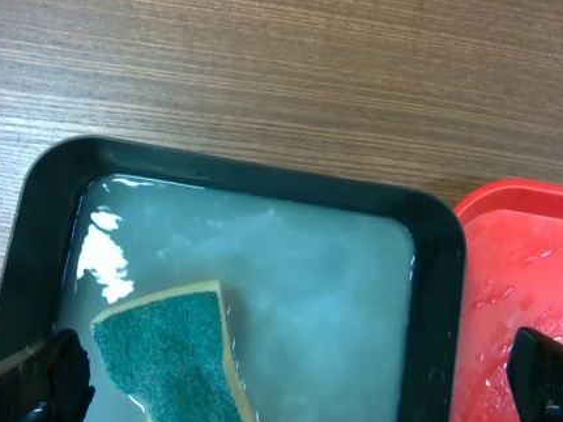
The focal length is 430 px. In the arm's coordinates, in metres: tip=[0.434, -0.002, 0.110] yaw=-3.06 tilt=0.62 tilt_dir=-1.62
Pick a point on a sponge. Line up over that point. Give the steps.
Sponge: at (160, 333)
Where the gripper would land: (273, 307)
Error right in the picture ~ -0.048 m
Error up in the picture ~ -0.009 m
Picture right, in the arm's axes = (cos(yaw), sin(yaw)) = (cos(-3.06), sin(-3.06)) = (-0.997, -0.082)
Picture up, in the arm's axes = (-sin(yaw), cos(yaw)) = (0.082, -0.997)
Move = error right * picture right + error up * picture up = -0.048 * (-0.997, -0.082) + (-0.009) * (0.082, -0.997) = (0.047, 0.013) m
New position = tip + move = (0.434, -0.002) + (0.047, 0.013) = (0.481, 0.011) m
Distance to move = sqrt(0.047**2 + 0.013**2) = 0.049 m
Lined up to begin with (within 0.02 m)? 0.049 >= 0.02, so no
